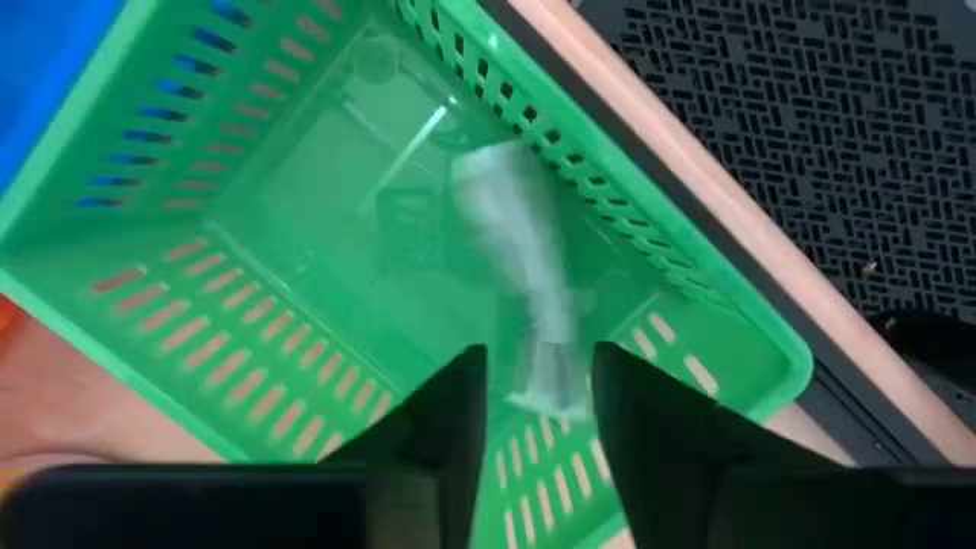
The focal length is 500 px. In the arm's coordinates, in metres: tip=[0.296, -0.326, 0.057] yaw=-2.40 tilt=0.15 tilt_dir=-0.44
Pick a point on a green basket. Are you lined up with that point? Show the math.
Green basket: at (199, 330)
Going straight down, the gripper lands at: (530, 302)
Offset right in the picture ≈ -0.091 m
Offset up in the picture ≈ -0.001 m
Picture right, in the arm's axes = (cos(yaw), sin(yaw)) = (cos(-2.40), sin(-2.40)) = (-0.737, -0.675)
Picture up, in the arm's axes = (-sin(yaw), cos(yaw)) = (0.675, -0.737)
Move = offset right · picture right + offset up · picture up = -0.091 · (-0.737, -0.675) + (-0.001) · (0.675, -0.737) = (0.066, 0.062) m
Target = tip + move = (0.296, -0.326) + (0.066, 0.062) = (0.362, -0.264) m
Length of the move = √(0.066² + 0.062²) = 0.091 m
Lined up (within 0.02 m)? 0.091 ≥ 0.02, so no
